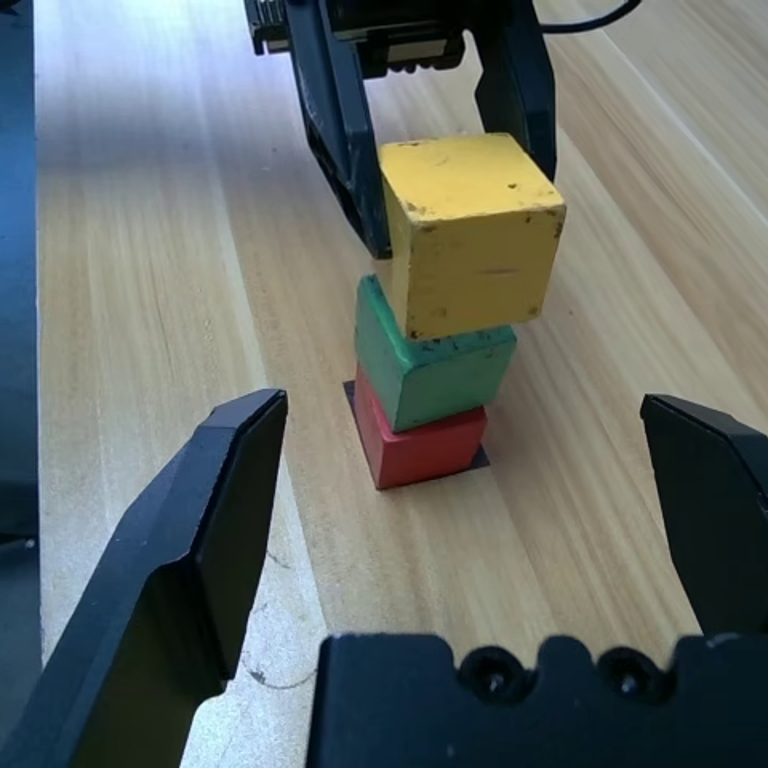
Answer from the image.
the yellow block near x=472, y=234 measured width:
0.043 meters
